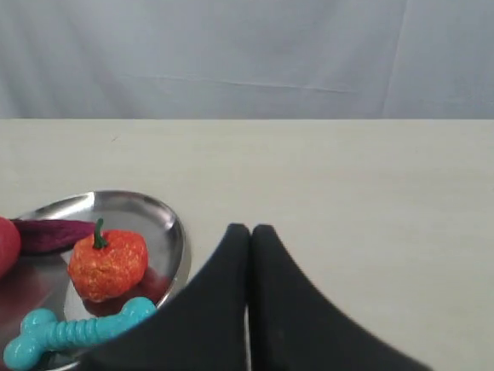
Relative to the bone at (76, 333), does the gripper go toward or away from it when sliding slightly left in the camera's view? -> toward
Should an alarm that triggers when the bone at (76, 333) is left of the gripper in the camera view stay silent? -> no
